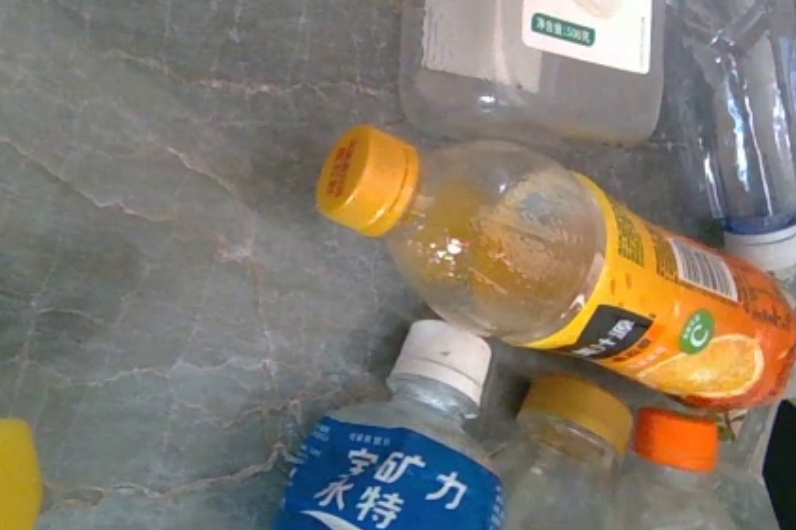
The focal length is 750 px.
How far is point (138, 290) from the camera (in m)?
0.218
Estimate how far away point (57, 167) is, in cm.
20.7
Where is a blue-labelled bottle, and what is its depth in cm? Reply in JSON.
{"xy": [388, 525], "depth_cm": 19.9}
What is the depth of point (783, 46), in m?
0.305
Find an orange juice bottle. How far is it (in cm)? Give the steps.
Location: (509, 245)
Edges: (526, 346), (591, 182)
Span in pixels = √((591 − 526)² + (346 − 182)²) = 176 px
Real span ≈ 5.7 cm
Depth = focal length × real span ÷ span in pixels = 750 × 5.7 ÷ 176 = 24.3 cm
